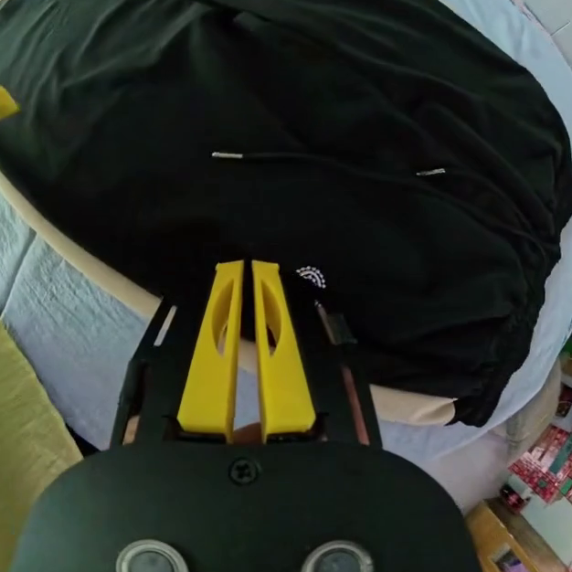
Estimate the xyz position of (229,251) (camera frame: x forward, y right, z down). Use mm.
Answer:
(154, -34, -21)

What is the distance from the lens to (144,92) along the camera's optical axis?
5.36 inches

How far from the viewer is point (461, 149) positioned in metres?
0.151

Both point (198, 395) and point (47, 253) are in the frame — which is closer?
point (198, 395)

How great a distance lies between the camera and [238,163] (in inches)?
5.84

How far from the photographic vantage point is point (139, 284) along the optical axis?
13.8cm

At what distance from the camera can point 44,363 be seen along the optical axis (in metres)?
0.151

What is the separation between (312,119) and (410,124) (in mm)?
71

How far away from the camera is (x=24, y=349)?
148 mm

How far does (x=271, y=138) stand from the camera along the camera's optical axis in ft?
0.482

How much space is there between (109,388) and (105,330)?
0.161 ft

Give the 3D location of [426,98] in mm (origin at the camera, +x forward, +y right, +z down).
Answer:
(145, 110, -135)

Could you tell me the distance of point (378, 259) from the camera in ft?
0.525

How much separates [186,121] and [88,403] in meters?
0.235

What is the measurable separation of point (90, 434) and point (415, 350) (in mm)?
272

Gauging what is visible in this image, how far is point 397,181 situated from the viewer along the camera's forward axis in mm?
153

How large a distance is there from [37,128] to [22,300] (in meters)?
0.160

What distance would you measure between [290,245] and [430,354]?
0.124m

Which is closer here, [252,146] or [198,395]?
[198,395]

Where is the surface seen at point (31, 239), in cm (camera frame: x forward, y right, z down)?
(14.3, -21.4, -3.8)

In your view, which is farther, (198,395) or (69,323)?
(69,323)
